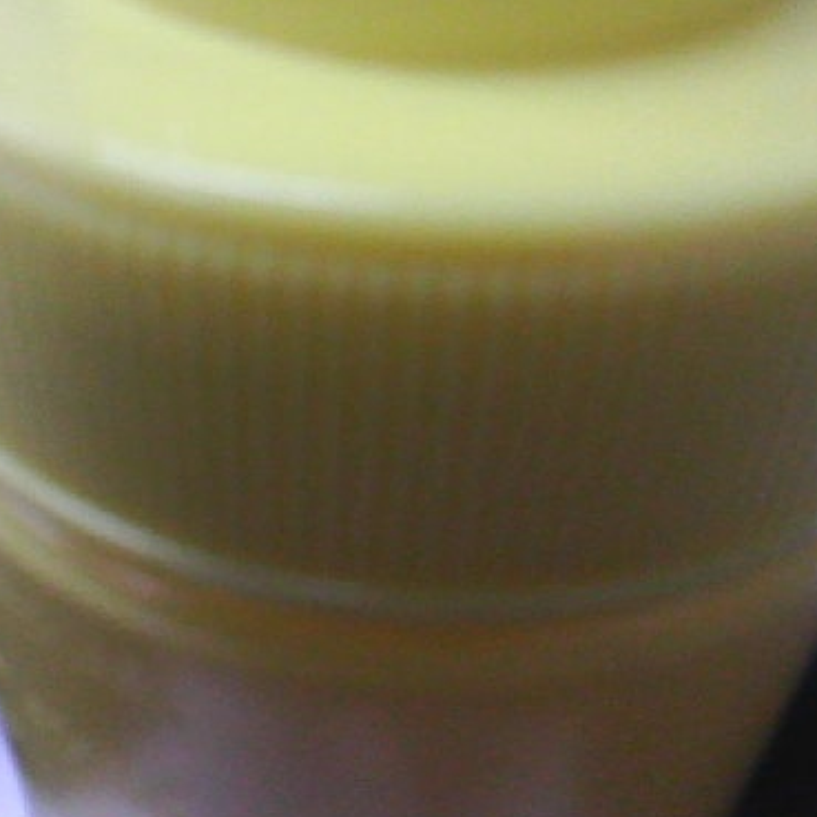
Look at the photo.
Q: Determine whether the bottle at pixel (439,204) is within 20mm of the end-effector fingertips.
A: no
